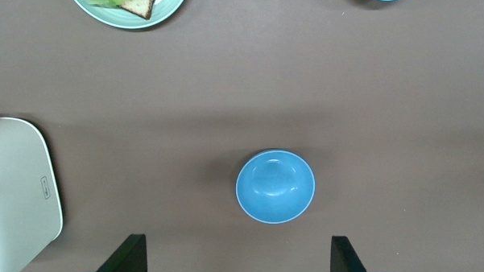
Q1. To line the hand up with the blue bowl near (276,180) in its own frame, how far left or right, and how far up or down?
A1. Right by 4.0 cm and down by 7.6 cm.

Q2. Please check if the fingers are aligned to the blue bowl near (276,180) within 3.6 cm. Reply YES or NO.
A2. NO.

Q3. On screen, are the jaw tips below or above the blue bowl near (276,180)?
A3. Below.

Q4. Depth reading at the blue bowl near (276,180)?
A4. 57.1 cm.

